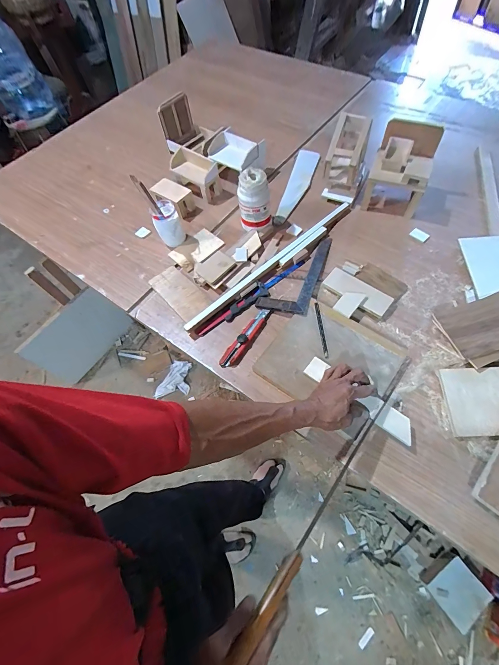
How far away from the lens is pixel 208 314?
0.652 metres

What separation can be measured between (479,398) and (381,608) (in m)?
0.915

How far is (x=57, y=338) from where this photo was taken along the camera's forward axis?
134.7cm

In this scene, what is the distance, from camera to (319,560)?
100.2 cm

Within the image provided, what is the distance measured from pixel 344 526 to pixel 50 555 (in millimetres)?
1117

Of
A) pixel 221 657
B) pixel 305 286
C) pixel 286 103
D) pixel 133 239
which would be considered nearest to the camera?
pixel 221 657

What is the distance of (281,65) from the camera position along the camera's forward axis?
119.0 centimetres

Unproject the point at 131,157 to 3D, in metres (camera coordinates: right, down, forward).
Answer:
(-0.369, -0.549, 0.989)

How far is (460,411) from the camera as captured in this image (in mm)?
506

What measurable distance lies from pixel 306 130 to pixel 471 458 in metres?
1.081

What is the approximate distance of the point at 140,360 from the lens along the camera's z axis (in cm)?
145.0

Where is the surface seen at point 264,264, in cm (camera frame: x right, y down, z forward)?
(3.8, -15.7, 70.6)

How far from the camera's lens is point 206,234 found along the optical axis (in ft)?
2.614

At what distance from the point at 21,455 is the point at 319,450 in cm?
113.1

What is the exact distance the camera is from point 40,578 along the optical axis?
0.609ft

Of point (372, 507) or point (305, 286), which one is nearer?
point (305, 286)

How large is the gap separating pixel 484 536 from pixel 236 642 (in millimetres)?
394

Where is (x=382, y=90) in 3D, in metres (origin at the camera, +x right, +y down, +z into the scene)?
(0.463, -0.834, 1.047)

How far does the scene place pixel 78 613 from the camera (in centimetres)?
21.5

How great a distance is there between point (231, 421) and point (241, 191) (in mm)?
535

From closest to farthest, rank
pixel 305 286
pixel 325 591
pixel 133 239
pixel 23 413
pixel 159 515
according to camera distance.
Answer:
pixel 23 413 < pixel 159 515 < pixel 305 286 < pixel 133 239 < pixel 325 591

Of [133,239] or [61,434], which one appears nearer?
[61,434]

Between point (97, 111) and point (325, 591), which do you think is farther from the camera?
point (97, 111)
